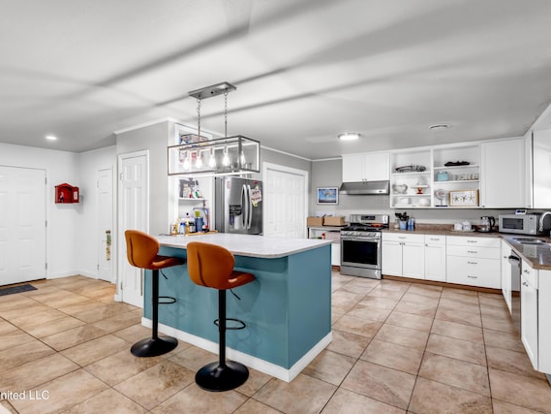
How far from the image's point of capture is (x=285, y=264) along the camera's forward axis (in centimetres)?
239

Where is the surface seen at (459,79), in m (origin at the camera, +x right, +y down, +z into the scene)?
(1.60, -1.11, 2.67)

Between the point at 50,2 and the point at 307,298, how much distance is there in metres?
2.60

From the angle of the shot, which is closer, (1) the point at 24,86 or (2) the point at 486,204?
(1) the point at 24,86

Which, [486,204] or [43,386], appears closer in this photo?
[43,386]

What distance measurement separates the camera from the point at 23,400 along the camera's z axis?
2.13 meters

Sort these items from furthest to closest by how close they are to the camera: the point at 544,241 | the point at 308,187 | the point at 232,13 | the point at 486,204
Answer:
1. the point at 308,187
2. the point at 486,204
3. the point at 544,241
4. the point at 232,13

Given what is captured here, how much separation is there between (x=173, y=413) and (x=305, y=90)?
2.77m

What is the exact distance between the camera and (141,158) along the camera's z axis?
403 centimetres

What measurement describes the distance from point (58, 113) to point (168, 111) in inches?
51.3

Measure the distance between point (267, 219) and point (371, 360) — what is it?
333cm

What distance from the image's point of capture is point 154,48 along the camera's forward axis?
83.8 inches

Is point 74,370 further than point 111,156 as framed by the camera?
No

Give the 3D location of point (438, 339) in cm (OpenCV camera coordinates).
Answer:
(165, 135, 311)

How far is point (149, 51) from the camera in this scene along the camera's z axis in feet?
7.11

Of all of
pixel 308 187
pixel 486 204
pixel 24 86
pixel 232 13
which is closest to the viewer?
pixel 232 13

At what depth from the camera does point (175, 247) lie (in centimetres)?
298

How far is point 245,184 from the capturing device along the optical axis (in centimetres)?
480

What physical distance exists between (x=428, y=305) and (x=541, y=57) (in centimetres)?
308

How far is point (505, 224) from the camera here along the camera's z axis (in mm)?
4766

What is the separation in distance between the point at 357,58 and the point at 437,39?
20.5 inches

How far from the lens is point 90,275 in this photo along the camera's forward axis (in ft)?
19.1

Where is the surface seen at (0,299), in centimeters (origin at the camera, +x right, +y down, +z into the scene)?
(-402, 135, 445)
